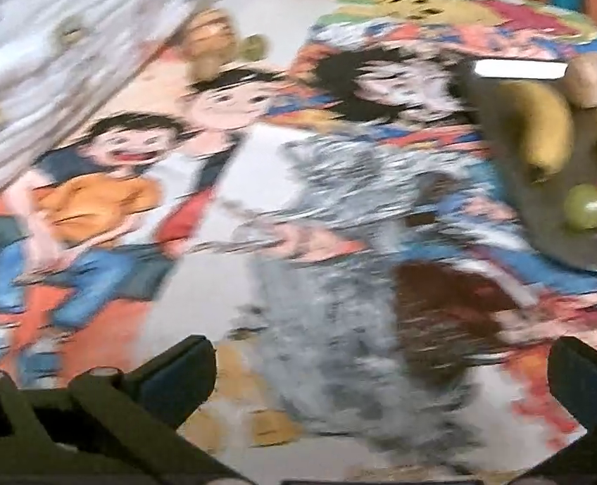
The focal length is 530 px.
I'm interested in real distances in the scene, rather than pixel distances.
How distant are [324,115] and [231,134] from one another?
0.072 meters

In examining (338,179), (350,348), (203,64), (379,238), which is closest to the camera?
(350,348)

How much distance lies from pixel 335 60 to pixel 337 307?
1.039 ft

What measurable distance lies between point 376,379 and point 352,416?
2.0 centimetres

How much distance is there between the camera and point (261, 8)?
0.614 metres

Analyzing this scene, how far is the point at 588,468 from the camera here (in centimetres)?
5.9

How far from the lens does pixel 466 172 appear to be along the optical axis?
31.6 cm

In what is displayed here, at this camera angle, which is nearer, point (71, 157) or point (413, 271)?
point (413, 271)

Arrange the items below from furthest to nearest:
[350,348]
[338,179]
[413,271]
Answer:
[338,179] → [413,271] → [350,348]

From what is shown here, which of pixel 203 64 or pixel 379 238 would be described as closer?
pixel 379 238

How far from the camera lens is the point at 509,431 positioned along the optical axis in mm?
166

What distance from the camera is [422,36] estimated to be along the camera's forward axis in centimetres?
51.3

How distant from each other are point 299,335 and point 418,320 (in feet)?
0.168

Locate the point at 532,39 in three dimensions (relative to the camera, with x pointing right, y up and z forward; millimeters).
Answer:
(248, 221, 492)

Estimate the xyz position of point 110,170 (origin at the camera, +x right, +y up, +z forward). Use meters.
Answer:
(-0.125, 0.045, 0.325)

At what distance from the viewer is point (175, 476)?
0.217 feet

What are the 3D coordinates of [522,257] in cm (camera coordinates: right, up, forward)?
(11.3, -0.8, 24.9)

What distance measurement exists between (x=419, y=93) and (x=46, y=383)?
0.354 meters

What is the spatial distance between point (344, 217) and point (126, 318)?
0.128m

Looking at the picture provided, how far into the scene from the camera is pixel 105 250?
0.266 m

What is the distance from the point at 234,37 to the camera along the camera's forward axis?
453 mm

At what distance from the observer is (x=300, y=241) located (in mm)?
269

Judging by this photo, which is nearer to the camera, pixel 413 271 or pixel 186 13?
pixel 413 271
